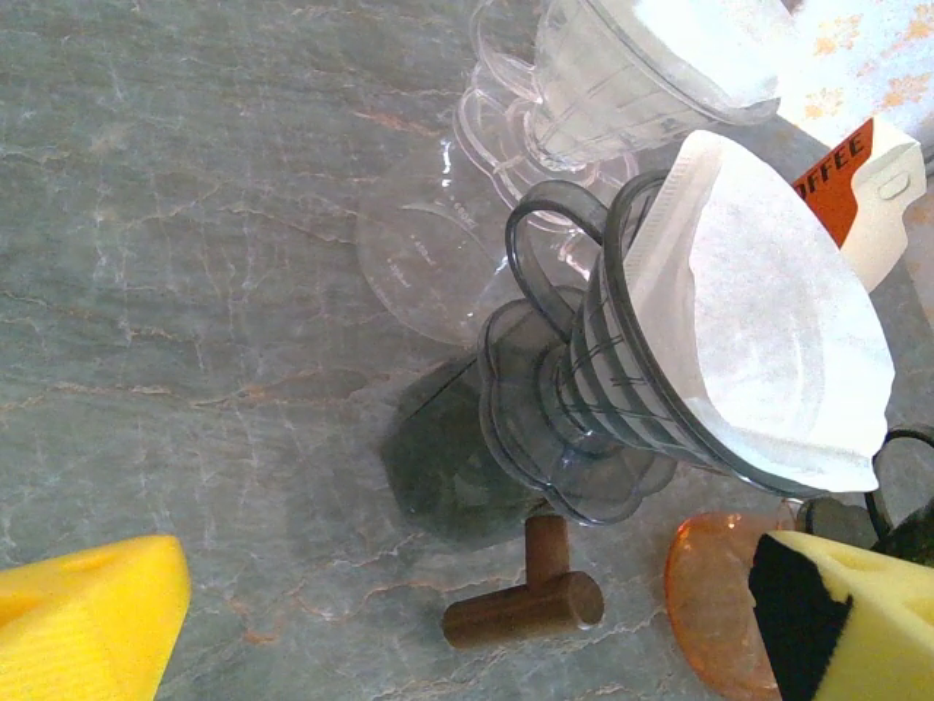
- Cam view up-or-down from the tool axis for the brown wooden handle at pixel <559, 599>: down
- the brown wooden handle at pixel <559, 599> side relative to gripper (left/right): right
